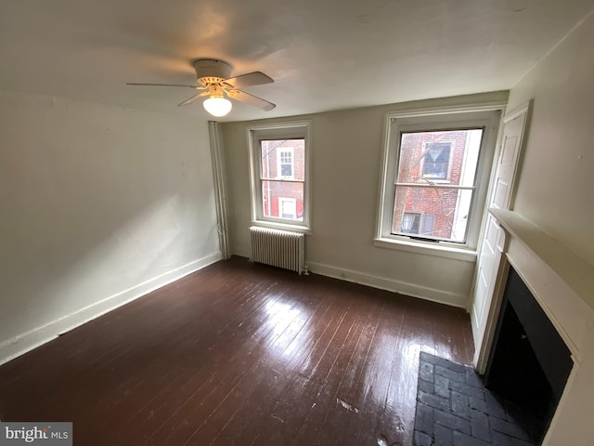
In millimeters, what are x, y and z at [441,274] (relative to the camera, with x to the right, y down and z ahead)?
(1610, 575, 2648)

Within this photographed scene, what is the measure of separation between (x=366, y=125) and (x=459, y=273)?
1.92 metres

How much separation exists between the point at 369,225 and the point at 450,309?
49.0 inches

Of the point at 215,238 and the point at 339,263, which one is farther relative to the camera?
the point at 215,238

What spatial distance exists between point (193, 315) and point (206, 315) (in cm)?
14

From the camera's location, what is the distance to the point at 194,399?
1628mm

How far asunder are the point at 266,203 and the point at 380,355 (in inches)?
103

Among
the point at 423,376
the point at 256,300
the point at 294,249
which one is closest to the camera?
the point at 423,376

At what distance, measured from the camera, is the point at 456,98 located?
7.38ft

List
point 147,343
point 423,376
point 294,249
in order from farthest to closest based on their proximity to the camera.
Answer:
1. point 294,249
2. point 147,343
3. point 423,376

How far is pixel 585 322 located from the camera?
74 centimetres

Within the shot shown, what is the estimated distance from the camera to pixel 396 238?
2.89 m

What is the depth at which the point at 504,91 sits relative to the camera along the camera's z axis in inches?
82.0

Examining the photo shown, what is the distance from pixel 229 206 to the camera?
4.01 meters

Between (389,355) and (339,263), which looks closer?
(389,355)

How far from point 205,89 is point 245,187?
1.99 m

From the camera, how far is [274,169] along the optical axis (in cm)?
362

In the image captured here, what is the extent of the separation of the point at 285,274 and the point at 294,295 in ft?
1.86

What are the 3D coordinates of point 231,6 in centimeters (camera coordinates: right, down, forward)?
(-26, -85, 93)

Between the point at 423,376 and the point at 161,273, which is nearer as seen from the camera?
the point at 423,376

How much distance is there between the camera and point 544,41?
1.22 m

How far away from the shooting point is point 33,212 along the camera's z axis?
2.04 meters

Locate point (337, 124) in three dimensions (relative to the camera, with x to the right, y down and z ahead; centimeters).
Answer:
(48, -119, 285)
